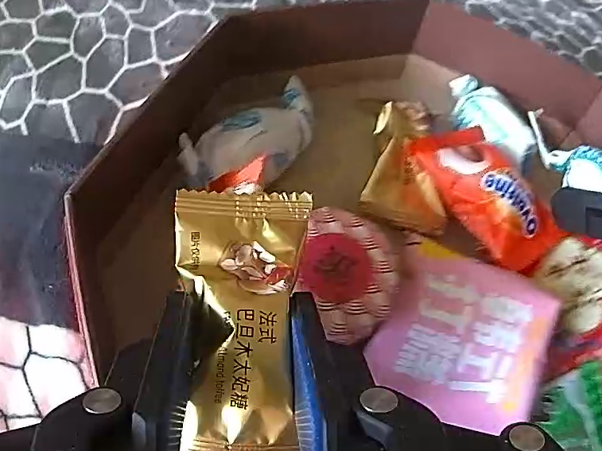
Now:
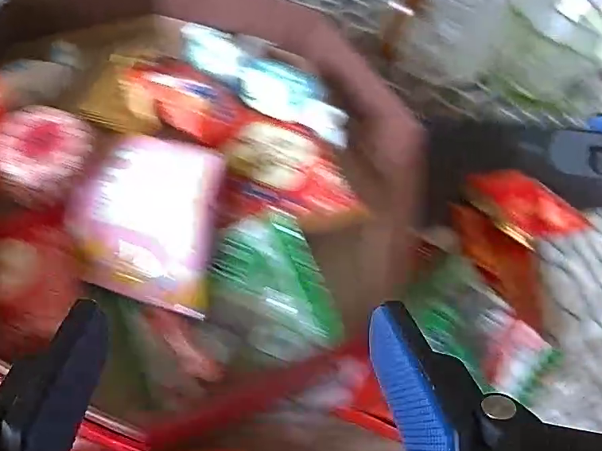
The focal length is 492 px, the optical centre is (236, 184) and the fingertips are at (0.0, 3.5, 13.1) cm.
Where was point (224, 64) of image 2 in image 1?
[512, 140]
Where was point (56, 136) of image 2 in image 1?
[360, 263]
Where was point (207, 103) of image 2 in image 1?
[511, 206]
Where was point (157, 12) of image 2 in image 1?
[413, 52]
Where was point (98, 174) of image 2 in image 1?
[413, 314]
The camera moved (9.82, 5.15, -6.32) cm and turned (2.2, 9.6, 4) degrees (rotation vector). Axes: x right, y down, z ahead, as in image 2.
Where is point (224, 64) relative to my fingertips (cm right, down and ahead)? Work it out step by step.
Same point in image 1: (512, 140)
Lens distortion: too large to triangulate
Depth by eye ≈ 28.5 cm
Right of the camera = (x - centre x) · depth / focal length = (224 - 236) · 28.5 / 492 = -0.7 cm
Down from the camera = (y - centre y) · depth / focal length = (64 - 184) · 28.5 / 492 = -7.0 cm
From the fingertips = (right, down, depth) - fingertips = (-0.7, -7.0, 28.5) - (0.0, 3.5, 13.1) = (-0.7, -10.5, 15.4) cm
Between the fingers? no
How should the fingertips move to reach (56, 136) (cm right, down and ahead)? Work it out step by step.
Same point in image 1: (360, 263)
Lens distortion: small
Without the rotation = (360, 263) rotated by (-2.2, -9.6, -4) degrees = (281, 274)
Disparity in x = 281 - 56 = 225 px
Pixels from centre = 281 - 236 = 45 px
Depth = (focal length · move right - pixels from centre · move ahead) / disparity = (492 · 9.82 - 45 · (-6.32)) / 225 = (4831.44 - (-284.4)) / 225 = 5115.84 / 225 = 22.7 cm
Right of the camera ≈ -8.8 cm
Down from the camera ≈ -2.4 cm
From the fingertips = (right, down, depth) - fingertips = (-8.8, -2.4, 22.7) - (0.0, 3.5, 13.1) = (-8.8, -5.9, 9.6) cm
Between the fingers? no
